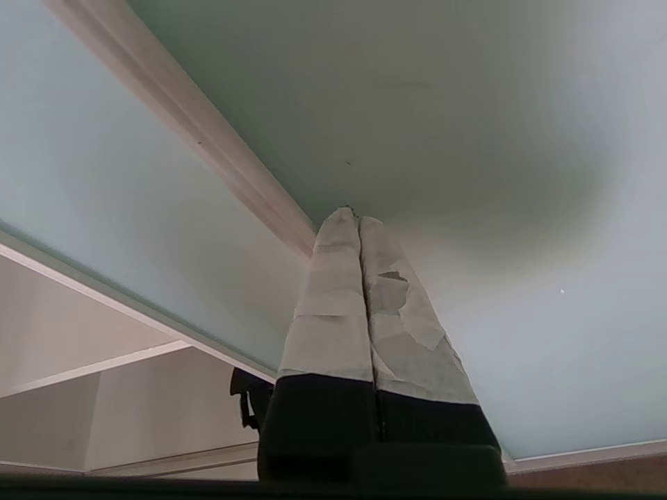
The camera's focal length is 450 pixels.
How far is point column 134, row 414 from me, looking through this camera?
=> 98.4 centimeters
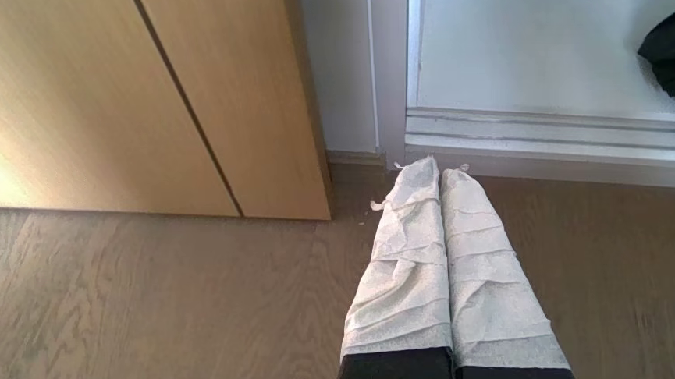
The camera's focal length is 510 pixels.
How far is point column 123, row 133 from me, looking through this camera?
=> 76.0 centimeters
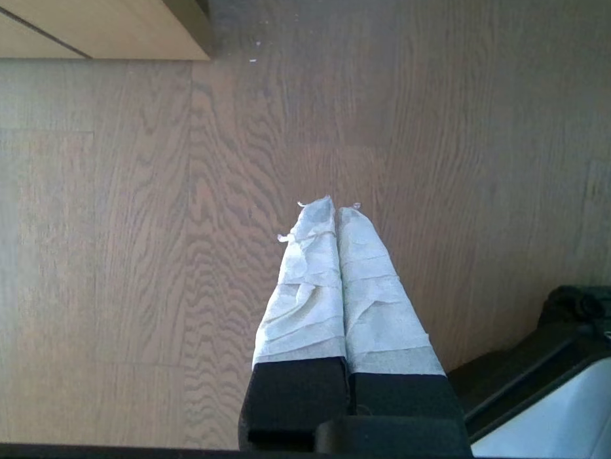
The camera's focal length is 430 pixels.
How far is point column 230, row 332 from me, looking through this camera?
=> 61.2 centimeters
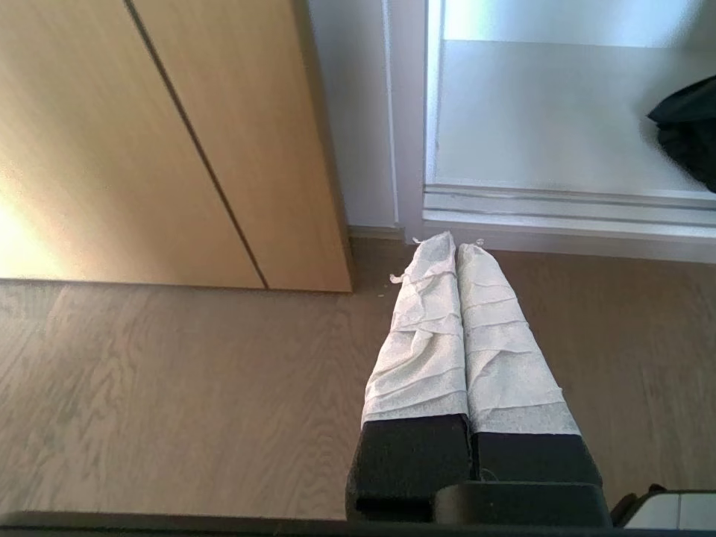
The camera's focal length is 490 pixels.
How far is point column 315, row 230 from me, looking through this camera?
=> 76.7 centimeters
